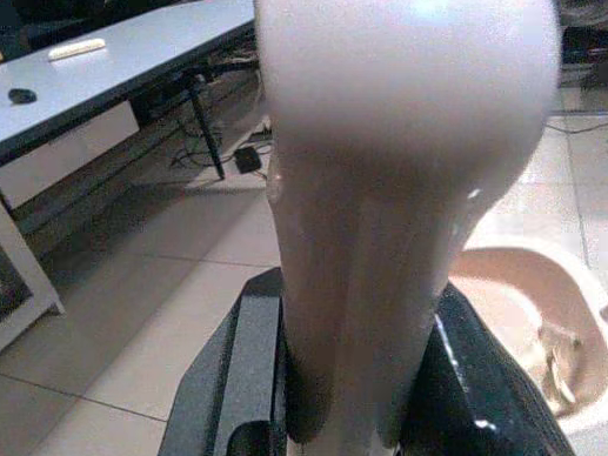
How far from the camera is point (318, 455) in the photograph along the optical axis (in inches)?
3.08

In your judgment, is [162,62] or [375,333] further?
[162,62]

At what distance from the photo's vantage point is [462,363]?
6.4 cm

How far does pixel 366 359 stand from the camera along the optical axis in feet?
0.197

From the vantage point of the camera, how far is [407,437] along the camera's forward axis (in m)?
0.076

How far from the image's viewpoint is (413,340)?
6.0cm

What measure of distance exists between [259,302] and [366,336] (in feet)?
0.067

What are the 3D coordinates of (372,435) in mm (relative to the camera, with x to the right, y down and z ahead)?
(10, 32, 73)

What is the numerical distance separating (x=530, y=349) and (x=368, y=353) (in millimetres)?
486

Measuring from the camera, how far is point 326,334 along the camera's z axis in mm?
60

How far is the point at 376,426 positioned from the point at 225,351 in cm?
2.5

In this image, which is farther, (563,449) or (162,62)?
(162,62)

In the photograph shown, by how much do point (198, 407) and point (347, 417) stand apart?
21 mm

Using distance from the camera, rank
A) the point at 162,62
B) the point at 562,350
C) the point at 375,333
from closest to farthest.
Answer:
the point at 375,333, the point at 562,350, the point at 162,62

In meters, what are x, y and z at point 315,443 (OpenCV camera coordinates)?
(0.002, 0.034, 0.076)

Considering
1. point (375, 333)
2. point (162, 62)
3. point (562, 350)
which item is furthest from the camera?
point (162, 62)

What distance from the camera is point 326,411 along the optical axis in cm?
6.8

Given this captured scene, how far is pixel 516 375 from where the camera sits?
0.064 m

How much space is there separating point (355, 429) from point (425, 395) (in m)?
0.012

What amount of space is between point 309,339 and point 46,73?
1034 millimetres

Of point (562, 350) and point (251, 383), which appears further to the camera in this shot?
point (562, 350)

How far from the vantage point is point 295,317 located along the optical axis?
6.4 centimetres

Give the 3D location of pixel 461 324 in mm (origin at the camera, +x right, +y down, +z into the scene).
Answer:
(23, 14, 70)
